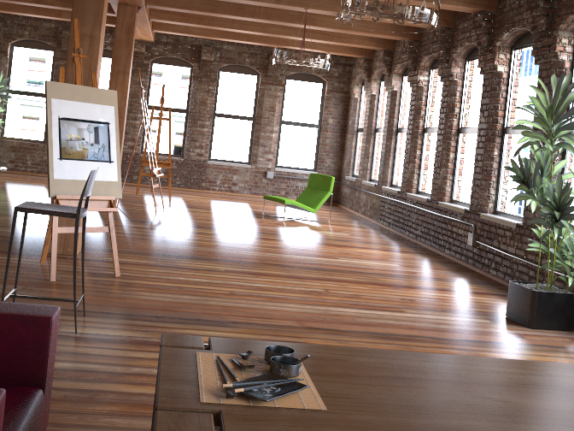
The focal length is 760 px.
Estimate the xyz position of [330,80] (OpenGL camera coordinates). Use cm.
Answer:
(98, 298, -1658)

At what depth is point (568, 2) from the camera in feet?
23.9

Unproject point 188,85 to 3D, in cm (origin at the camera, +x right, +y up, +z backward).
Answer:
(-216, 283, -1637)

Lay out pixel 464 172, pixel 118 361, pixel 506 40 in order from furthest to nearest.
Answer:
1. pixel 464 172
2. pixel 506 40
3. pixel 118 361

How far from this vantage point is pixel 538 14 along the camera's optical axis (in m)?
7.57

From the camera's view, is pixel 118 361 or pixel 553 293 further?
pixel 553 293

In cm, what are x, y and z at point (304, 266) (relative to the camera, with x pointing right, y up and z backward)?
(18, -53, -806)

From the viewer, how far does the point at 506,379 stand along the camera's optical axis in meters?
2.68

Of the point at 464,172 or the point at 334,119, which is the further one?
the point at 334,119

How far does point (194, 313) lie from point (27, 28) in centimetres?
1207

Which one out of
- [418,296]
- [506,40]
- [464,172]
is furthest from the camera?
[464,172]

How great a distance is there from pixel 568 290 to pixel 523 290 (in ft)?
1.32

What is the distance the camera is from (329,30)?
11.9 metres

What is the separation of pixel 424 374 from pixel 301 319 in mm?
3061

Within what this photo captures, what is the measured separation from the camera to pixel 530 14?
7.70m

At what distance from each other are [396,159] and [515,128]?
7138mm

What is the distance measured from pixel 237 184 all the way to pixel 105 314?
11.5 m

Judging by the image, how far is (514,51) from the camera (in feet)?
29.3

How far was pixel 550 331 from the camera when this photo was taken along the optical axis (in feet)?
20.4

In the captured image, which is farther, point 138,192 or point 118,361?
point 138,192

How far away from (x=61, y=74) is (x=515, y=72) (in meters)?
5.36

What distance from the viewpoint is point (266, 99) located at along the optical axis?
1645 cm

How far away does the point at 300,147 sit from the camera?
55.3 feet
